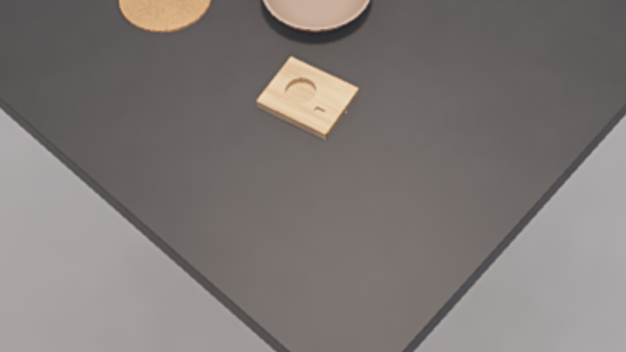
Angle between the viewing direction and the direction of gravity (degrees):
31
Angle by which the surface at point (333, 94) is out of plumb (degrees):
90
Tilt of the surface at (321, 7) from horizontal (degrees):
0
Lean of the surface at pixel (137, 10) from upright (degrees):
90
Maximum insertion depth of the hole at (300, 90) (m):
0.009
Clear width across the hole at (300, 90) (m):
0.034
